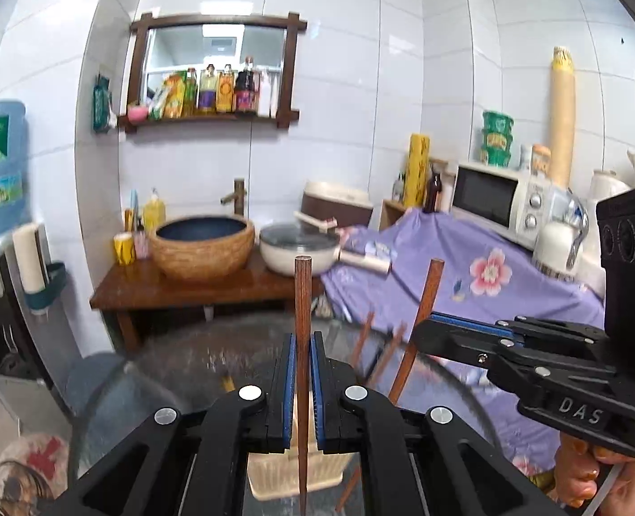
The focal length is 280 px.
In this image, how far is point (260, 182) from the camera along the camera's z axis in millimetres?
1178

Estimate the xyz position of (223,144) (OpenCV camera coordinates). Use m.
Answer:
(-0.397, -0.488, 1.057)

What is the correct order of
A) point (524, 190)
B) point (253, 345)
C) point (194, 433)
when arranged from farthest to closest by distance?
point (524, 190), point (253, 345), point (194, 433)

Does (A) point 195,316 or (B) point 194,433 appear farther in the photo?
(A) point 195,316

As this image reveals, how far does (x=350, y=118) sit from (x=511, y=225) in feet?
2.822

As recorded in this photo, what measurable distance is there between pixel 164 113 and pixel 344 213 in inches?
32.90

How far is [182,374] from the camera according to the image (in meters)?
0.476

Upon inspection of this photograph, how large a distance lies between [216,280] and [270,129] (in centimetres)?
69.3

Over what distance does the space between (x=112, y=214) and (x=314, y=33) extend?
1.199m

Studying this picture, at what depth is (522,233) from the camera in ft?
2.495

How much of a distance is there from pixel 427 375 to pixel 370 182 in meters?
1.048

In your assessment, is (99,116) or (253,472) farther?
(99,116)

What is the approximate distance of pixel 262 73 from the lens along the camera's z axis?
92.0cm

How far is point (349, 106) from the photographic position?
3.855ft

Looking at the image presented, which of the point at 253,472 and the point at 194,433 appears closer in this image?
the point at 194,433

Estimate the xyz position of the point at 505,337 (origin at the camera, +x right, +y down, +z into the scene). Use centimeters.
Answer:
(9.1, 3.7, 10.6)

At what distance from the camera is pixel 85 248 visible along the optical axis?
65.5 centimetres

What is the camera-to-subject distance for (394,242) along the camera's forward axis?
3.606 ft

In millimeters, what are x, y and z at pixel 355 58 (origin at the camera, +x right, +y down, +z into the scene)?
(200, -979, 1080)

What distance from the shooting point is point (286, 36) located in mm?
924

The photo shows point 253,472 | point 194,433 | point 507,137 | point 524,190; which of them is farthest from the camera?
point 507,137

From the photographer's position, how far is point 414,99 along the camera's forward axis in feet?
4.124

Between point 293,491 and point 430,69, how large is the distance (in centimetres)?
173.6
